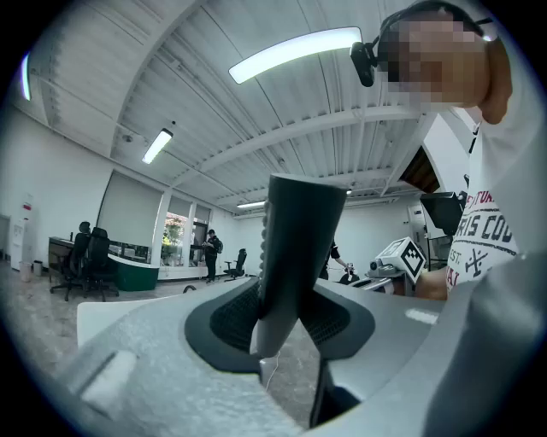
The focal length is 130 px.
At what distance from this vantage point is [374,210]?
3580mm

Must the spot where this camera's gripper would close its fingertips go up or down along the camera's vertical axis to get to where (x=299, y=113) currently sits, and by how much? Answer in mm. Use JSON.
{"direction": "up", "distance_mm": 1451}

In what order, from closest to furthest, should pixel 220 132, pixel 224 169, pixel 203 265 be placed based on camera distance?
pixel 220 132 < pixel 224 169 < pixel 203 265

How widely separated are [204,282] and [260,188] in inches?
131.61

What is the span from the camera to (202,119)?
4.882ft

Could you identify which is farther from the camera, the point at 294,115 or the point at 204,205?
the point at 204,205

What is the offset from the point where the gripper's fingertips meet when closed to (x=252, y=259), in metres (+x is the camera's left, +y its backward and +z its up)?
(0.869, -4.662, -1.662)

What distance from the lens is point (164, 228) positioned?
119.80 inches

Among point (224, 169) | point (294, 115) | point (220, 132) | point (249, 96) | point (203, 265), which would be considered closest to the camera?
point (249, 96)

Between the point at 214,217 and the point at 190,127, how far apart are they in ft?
11.527

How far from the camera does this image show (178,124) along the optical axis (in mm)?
1471

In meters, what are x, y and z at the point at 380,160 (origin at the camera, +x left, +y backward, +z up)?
(-2.292, -2.200, 1.208)

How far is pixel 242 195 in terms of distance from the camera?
3955 mm

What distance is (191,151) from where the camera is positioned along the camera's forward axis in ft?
6.946

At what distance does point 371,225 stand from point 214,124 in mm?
4741

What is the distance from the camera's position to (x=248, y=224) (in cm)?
524.5

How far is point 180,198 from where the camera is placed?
3529 mm

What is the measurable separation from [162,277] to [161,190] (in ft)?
8.048

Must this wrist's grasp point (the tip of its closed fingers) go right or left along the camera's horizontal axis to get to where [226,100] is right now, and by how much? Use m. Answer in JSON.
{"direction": "left", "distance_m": 0.621}

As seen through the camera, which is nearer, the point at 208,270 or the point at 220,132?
the point at 220,132

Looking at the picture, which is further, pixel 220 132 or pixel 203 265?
pixel 203 265

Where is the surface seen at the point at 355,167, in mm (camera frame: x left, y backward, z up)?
(-1588, -2228, 951)

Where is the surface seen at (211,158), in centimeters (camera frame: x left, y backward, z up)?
(129.0, -234.6, 117.0)

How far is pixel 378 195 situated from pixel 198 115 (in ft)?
16.246

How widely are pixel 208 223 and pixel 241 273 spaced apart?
2.255 m

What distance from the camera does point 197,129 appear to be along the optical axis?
1648mm

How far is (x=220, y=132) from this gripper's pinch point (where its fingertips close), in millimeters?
2340
